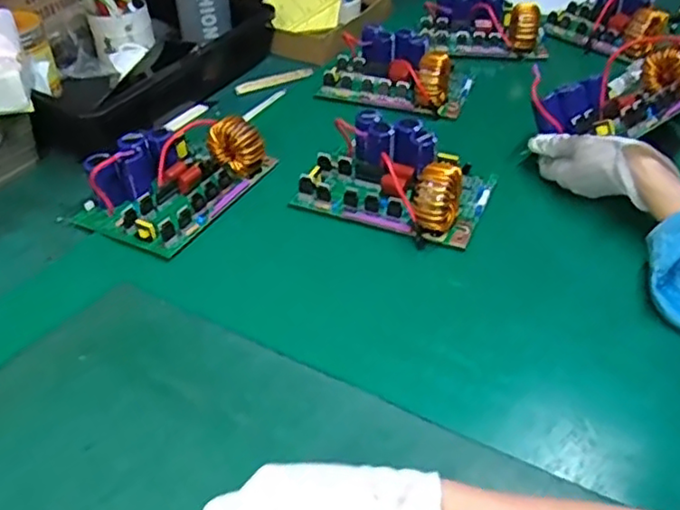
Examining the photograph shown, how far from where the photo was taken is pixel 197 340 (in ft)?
1.85

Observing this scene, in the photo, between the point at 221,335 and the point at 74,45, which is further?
the point at 74,45

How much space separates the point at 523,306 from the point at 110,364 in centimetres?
36.0

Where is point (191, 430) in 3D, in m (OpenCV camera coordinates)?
(-0.113, 0.133, 0.497)

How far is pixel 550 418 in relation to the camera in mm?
494

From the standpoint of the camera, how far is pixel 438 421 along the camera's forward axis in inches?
19.71

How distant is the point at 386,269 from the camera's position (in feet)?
2.04

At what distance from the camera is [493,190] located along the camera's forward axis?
0.70 meters

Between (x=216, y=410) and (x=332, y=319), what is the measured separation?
0.13m

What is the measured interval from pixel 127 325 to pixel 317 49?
0.53m

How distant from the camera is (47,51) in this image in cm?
85.4

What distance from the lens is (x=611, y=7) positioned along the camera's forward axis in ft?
3.18

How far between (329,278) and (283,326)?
0.223 feet

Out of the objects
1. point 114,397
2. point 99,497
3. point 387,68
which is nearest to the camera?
point 99,497

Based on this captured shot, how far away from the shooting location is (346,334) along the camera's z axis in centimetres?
56.2

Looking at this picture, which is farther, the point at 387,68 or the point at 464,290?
the point at 387,68

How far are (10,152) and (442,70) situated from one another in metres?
0.52

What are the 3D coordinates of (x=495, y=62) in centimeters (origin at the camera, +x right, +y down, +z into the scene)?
(22.5, -27.9, 94.9)

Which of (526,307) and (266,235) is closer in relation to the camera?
(526,307)

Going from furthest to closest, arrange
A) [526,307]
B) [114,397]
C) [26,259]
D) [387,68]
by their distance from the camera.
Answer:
1. [387,68]
2. [26,259]
3. [526,307]
4. [114,397]

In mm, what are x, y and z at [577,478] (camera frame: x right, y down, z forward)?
(166, 157, 458)

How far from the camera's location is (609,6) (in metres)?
0.95

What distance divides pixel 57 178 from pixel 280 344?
1.246 feet
